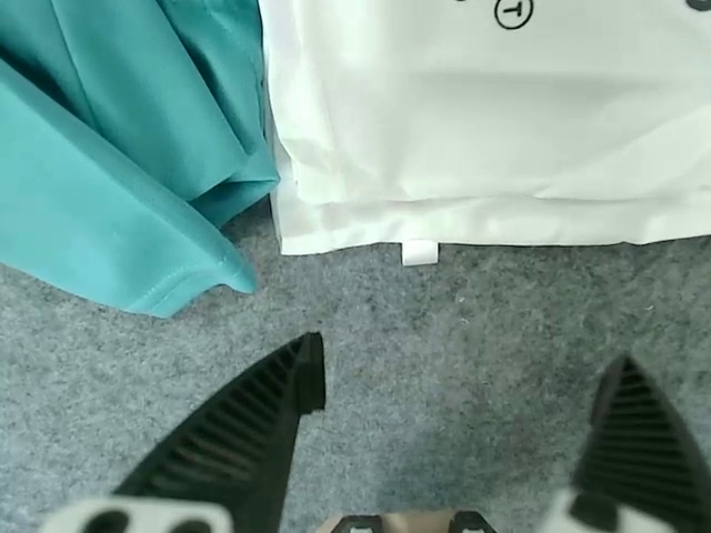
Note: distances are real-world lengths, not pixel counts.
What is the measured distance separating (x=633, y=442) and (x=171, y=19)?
15.5 centimetres

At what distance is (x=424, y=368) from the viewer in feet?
0.710

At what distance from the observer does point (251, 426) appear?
9.7cm

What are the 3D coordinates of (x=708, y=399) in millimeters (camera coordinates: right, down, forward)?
(158, 59, 224)

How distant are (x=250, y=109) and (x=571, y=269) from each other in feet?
0.449

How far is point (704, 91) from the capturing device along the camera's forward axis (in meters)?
0.162

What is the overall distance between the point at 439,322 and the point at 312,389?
0.330 feet

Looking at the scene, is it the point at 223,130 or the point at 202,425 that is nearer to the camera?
the point at 202,425

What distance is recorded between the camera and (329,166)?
165 mm

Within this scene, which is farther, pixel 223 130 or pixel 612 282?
pixel 612 282

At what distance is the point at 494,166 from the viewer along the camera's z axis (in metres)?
0.174

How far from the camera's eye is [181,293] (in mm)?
179

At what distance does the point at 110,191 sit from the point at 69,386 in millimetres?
130

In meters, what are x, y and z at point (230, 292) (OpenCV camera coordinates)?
(-0.050, 0.010, 0.203)

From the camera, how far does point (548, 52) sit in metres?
0.161

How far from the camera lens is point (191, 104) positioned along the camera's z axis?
0.141m

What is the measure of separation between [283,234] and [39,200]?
7.0cm

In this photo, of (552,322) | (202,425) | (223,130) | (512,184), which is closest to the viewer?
(202,425)

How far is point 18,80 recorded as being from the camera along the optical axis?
0.368ft

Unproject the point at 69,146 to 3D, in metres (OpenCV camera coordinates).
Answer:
(-0.067, -0.029, 0.119)

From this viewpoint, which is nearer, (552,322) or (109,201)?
(109,201)

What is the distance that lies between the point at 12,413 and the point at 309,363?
0.181m

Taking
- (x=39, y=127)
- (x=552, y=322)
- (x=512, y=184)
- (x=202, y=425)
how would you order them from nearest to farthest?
1. (x=202, y=425)
2. (x=39, y=127)
3. (x=512, y=184)
4. (x=552, y=322)
